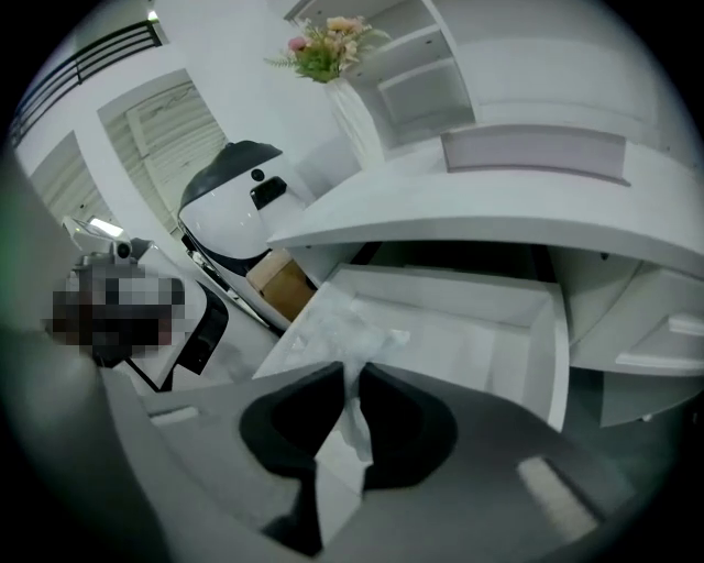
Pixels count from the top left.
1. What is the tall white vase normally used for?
It is used to hold and display flowers.
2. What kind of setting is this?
An indoor room with white furniture
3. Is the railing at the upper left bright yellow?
No, it's black.
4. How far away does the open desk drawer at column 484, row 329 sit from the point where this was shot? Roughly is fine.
0.20 meters.
